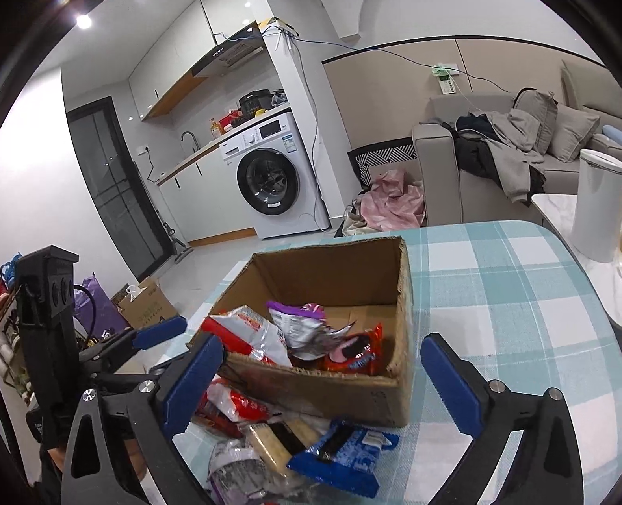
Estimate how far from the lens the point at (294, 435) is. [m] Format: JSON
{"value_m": 0.17}
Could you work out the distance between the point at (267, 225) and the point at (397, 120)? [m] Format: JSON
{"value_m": 1.47}
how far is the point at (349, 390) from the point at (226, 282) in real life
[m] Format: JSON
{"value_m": 0.49}
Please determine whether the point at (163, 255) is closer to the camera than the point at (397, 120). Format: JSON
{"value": false}
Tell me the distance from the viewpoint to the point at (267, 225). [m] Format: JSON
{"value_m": 2.04}
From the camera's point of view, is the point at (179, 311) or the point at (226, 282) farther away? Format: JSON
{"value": "point at (179, 311)"}
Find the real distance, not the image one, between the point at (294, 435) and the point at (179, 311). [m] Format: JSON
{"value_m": 1.71}
